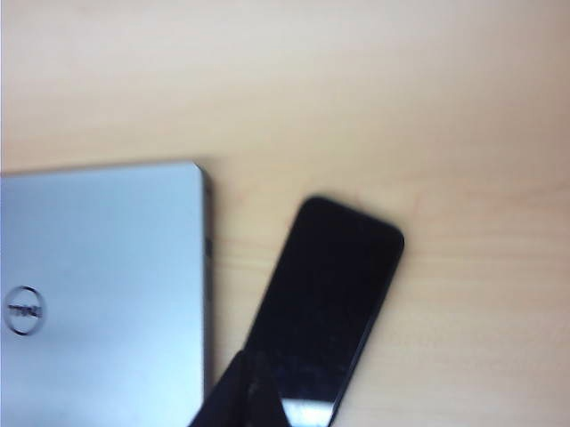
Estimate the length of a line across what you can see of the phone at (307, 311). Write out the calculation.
Real size ≈ 7.9 cm
Endpoints: (265, 294), (367, 335)
Size in the image = √((367 − 265)² + (335 − 294)²) = 110 px
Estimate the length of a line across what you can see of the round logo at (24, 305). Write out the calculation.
Real size ≈ 4.0 cm
Endpoints: (24, 286), (24, 334)
Size in the image = 334 − 286 = 48 px
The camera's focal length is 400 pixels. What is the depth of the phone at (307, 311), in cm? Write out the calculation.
Distance = focal length × real size / size in the image = 400 × 7.9 / 110 = 28.7 cm
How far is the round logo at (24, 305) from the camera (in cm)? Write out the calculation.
Distance = focal length × real size / size in the image = 400 × 4.0 / 48 = 33.3 cm
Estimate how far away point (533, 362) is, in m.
0.269
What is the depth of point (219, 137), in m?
0.334
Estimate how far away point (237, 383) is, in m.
0.086
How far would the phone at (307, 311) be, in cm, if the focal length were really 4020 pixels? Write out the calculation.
Distance = focal length × real size / size in the image = 4020 × 7.9 / 110 = 288.7 cm
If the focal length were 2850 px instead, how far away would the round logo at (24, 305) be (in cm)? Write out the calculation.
Distance = focal length × real size / size in the image = 2850 × 4.0 / 48 = 237.5 cm
